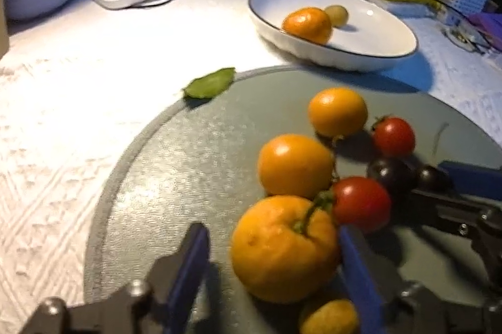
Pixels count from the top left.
Query: Please work out how wide the stemmed mandarin at <284, 249> is.
A) 4.0 centimeters B) 2.0 centimeters
Result: A
Query: In three-dimensional space, how far apart are the small kumquat at <329, 324> and the stemmed mandarin at <284, 249>?
A) 3.4 centimeters B) 13.6 centimeters C) 8.5 centimeters D) 5.4 centimeters
Result: A
Query: Who is nearer to the camera, the red tomato at <361, 205> or the stemmed mandarin at <284, 249>?
A) the stemmed mandarin B) the red tomato
Result: A
